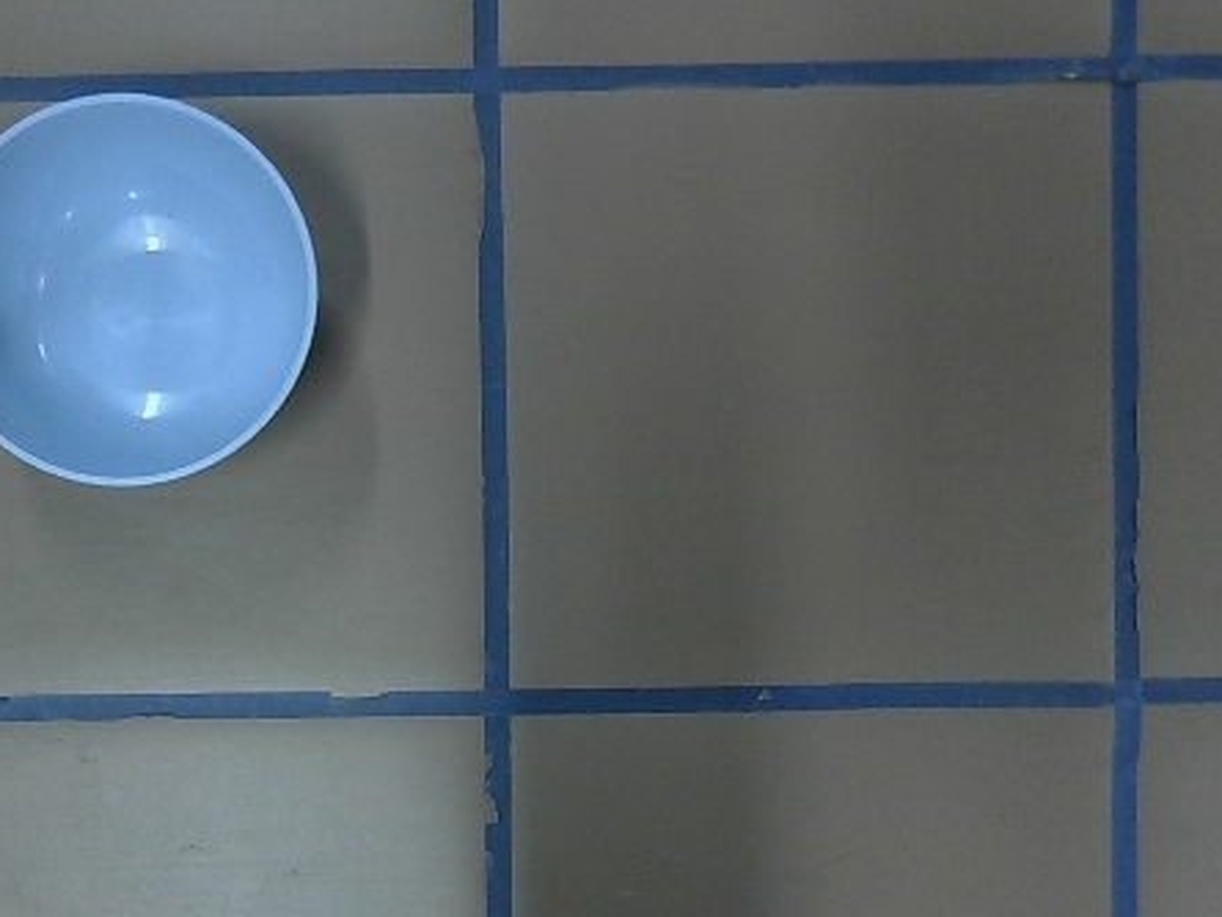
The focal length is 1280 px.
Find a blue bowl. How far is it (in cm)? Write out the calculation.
Position in the image: (122, 257)
Opposite edges: (121, 95), (121, 483)
Size in the image = 483 - 95 = 388 px
Real size ≈ 13.4 cm
Distance = focal length × real size / size in the image = 1280 × 13.4 / 388 = 44.2 cm
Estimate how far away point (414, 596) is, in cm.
49.2
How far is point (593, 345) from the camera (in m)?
0.491
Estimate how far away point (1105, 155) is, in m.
0.487
